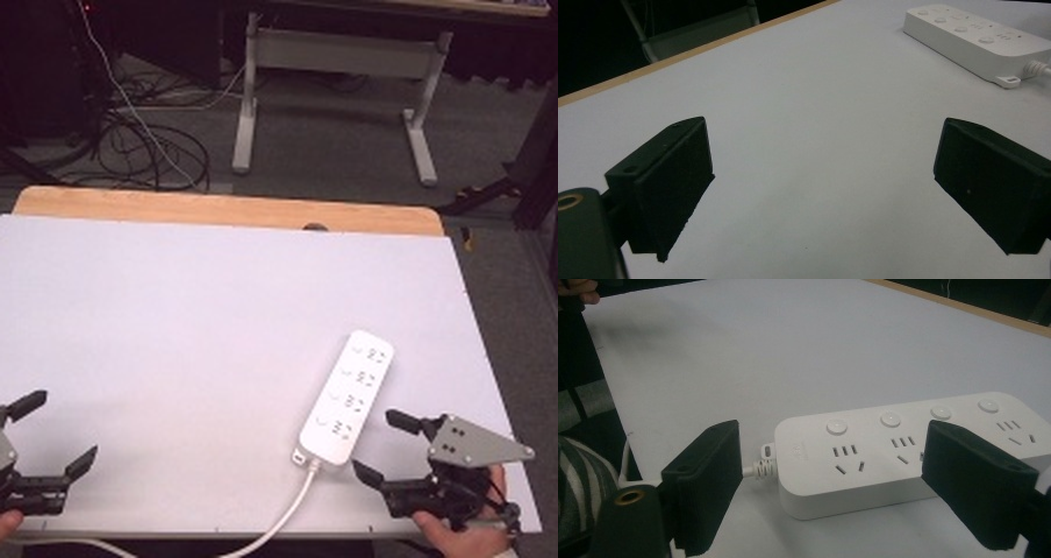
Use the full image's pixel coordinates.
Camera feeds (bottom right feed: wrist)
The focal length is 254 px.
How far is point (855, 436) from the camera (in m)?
0.179
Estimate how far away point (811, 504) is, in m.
0.153
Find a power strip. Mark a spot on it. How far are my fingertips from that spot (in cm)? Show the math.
Where the fingertips would meet: pixel (823, 432), depth ≈ 11.2 cm
Power strip: pixel (907, 448), depth ≈ 17.2 cm
Forward = object depth - fingertip depth = 17.2 - 11.2 = 6.0 cm
Right of the fingertips ≈ 6.1 cm
Down from the fingertips ≈ 1.4 cm
Straight-line distance = √(forward² + right² + down²) = √(6.0² + 6.1² + 1.4²) = 8.7 cm
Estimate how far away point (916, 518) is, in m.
0.168
